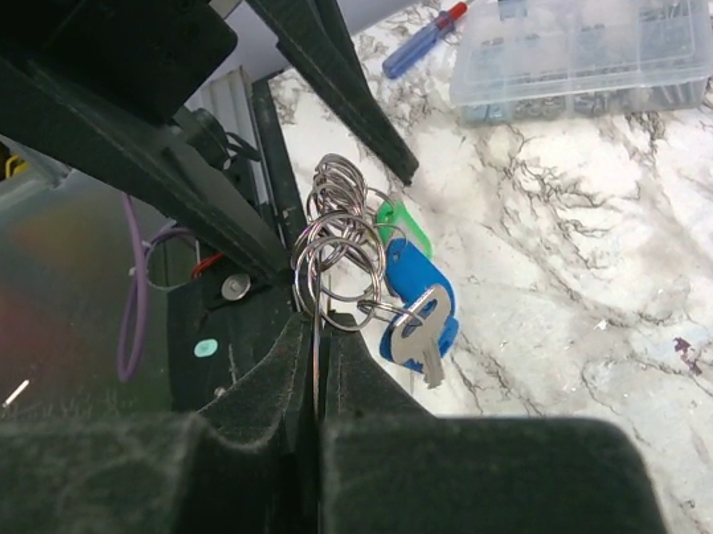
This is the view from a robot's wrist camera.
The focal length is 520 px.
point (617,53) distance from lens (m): 0.421
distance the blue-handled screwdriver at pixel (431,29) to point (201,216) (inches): 20.7
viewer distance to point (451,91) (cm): 46.4
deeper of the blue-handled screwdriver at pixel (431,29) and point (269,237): blue-handled screwdriver at pixel (431,29)
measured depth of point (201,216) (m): 0.133
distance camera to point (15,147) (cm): 68.1
